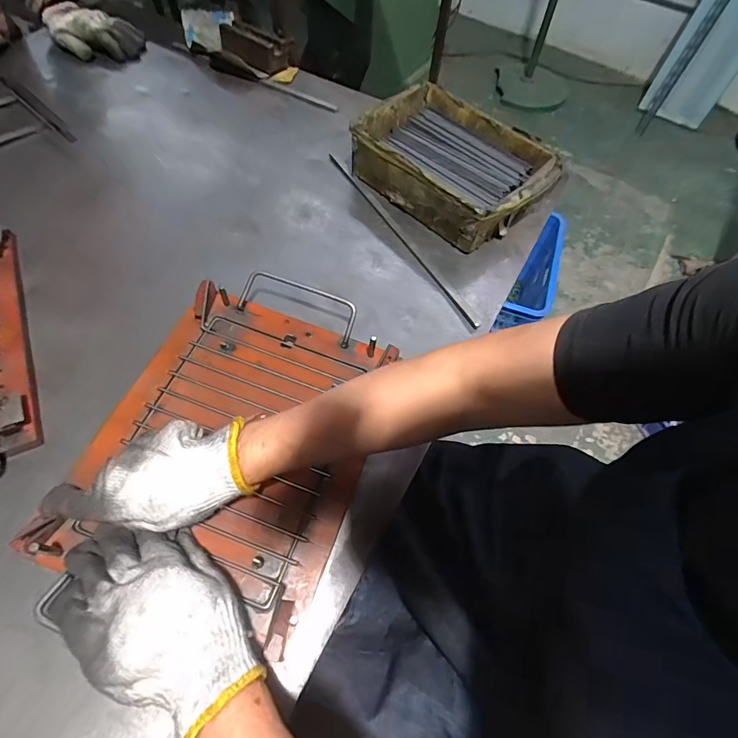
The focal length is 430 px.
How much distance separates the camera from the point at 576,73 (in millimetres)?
1909

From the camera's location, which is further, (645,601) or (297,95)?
(297,95)

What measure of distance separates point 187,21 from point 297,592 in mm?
974

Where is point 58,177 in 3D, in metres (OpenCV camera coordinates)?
(-0.435, -0.267, 0.603)

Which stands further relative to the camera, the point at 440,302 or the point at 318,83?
the point at 318,83

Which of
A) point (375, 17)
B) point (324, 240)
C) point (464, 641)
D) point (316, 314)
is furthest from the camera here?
point (375, 17)

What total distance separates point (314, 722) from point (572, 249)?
163.2cm

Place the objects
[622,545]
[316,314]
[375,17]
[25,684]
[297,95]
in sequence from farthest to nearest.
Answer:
[375,17] → [297,95] → [316,314] → [25,684] → [622,545]

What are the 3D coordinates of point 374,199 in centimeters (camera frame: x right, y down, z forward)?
(0.8, -23.9, 61.0)

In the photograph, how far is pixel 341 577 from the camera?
386 mm

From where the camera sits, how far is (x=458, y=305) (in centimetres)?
53.4

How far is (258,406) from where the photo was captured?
43.7 centimetres

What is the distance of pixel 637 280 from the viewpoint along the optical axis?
60.91 inches

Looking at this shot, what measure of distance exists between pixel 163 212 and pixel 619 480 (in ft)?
1.852

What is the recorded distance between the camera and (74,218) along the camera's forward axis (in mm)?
550

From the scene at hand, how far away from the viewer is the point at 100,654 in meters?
0.283

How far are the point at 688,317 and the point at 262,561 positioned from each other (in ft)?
1.165

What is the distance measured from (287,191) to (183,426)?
0.389m

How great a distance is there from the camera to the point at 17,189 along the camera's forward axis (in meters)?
0.582

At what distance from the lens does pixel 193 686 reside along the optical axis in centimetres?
27.6

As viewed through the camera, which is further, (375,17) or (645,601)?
(375,17)

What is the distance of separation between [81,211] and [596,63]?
7.107 ft

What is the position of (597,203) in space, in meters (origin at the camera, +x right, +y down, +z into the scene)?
(0.904, -0.658, 1.707)
